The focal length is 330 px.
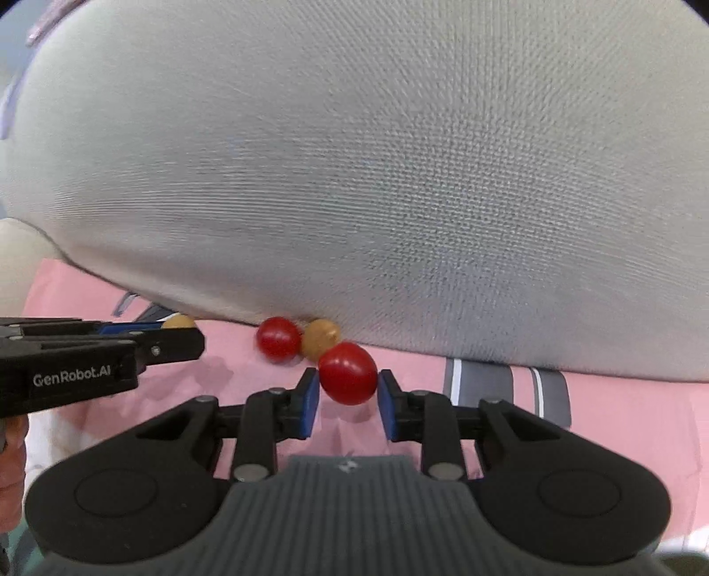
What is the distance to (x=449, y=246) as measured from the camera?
13.5cm

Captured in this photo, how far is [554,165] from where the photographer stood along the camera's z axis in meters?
0.095

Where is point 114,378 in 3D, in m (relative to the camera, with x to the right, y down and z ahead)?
(-0.100, 0.031, 0.110)

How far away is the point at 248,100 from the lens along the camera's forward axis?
0.108 metres

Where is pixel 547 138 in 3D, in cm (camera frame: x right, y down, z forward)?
(6.6, -5.6, 8.9)

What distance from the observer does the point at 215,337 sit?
0.216 meters

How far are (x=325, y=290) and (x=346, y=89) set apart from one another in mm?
104

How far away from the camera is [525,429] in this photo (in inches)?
2.92

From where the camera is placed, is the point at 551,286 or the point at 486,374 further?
the point at 486,374

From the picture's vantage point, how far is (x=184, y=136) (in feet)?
0.415

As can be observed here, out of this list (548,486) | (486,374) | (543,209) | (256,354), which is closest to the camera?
(548,486)

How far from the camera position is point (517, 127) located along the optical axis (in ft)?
0.296

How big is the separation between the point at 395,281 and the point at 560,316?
0.283 feet

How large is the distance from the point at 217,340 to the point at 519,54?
8.95 inches

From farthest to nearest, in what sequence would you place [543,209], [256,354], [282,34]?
[256,354] → [543,209] → [282,34]

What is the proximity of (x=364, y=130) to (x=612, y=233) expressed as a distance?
0.107 m

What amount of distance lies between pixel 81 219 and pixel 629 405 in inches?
16.53

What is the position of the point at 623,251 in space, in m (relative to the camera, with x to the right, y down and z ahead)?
(0.115, -0.022, 0.106)

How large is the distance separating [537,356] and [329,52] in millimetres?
181

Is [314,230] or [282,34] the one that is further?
[314,230]

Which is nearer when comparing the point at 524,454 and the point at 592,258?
the point at 524,454

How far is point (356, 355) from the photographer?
0.135m

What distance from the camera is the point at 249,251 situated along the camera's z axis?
17.1 centimetres
